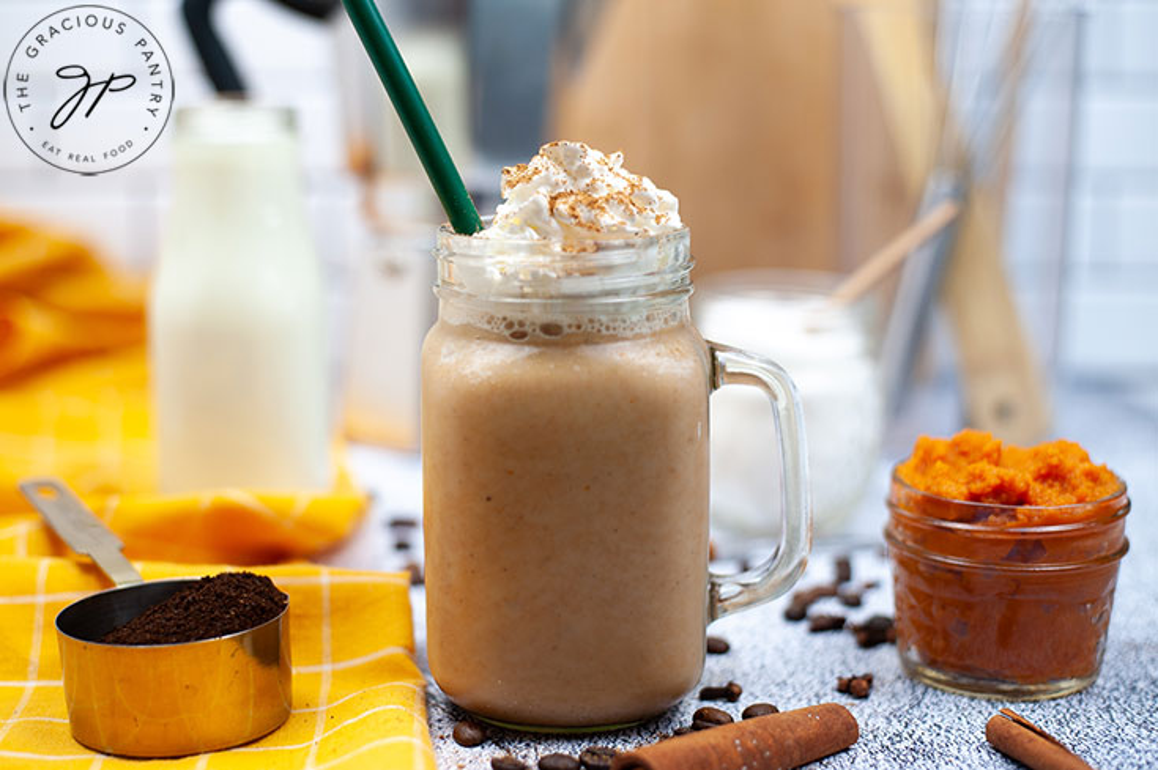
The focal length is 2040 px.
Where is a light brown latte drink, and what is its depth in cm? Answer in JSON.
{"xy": [579, 457], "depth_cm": 55.9}
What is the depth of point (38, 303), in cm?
93.4
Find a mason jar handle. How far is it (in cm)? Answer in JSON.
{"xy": [790, 487], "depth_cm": 60.9}
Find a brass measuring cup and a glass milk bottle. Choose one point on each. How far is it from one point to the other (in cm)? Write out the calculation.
Brass measuring cup: pixel (155, 674), depth ≈ 55.6 cm
Glass milk bottle: pixel (238, 310), depth ≈ 75.0 cm
Gap across the image ≈ 10.7 cm
Depth gap = 75.0 - 55.6 = 19.4 cm
Distance = √(gap across the image² + depth gap²) = √(10.7² + 19.4²) = 22.2 cm
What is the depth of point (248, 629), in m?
0.57
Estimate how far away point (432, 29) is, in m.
0.85
